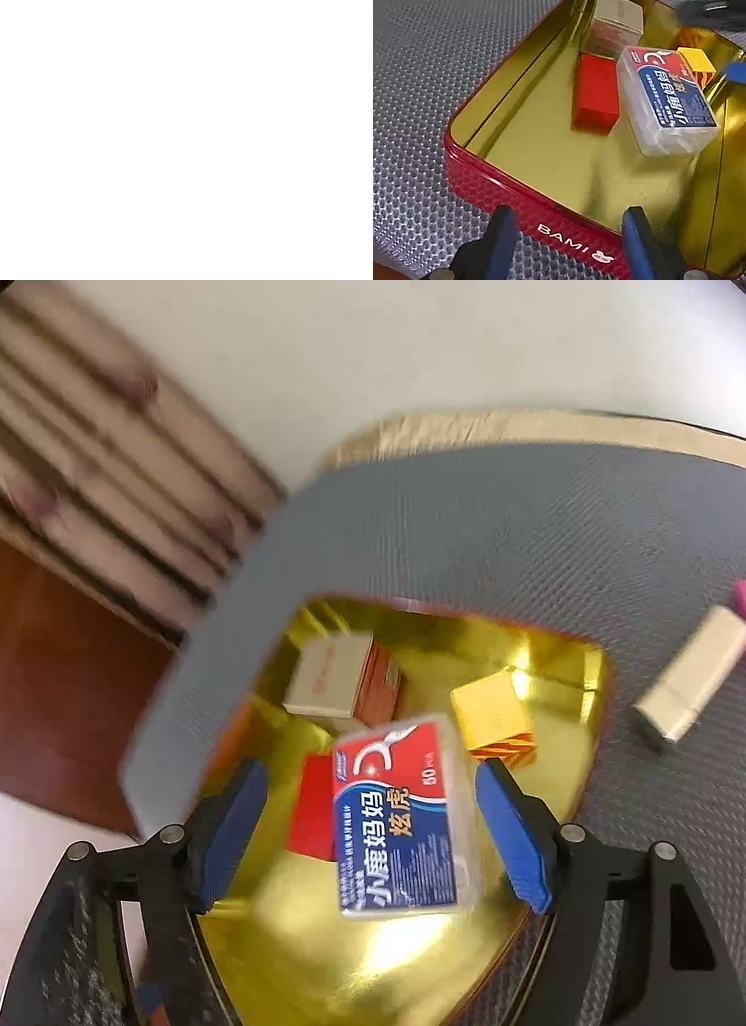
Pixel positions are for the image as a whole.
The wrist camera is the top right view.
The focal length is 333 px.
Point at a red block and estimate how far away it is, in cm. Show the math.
Position in the image: (596, 96)
Endpoints: (573, 92), (618, 96)
Apparent span = √((618 - 573)² + (96 - 92)²) = 45 px
Real span ≈ 3.4 cm
Distance from the camera = focal length · real span / apparent span = 333 · 3.4 / 45 = 25.2 cm
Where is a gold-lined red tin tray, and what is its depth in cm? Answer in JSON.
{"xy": [736, 185], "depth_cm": 21.0}
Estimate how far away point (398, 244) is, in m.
0.189
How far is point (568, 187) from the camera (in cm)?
21.8
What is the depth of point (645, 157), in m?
0.247
